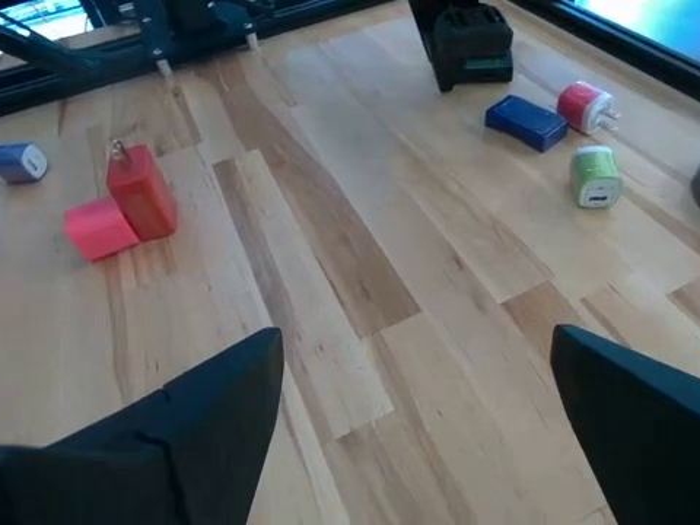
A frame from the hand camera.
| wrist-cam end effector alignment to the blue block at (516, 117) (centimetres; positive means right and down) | (+10.0, -2.9) |
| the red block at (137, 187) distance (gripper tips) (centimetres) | 29.6 |
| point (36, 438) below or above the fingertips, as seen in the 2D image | below |
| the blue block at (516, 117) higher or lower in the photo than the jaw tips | higher |
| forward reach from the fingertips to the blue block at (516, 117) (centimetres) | 31.8 |
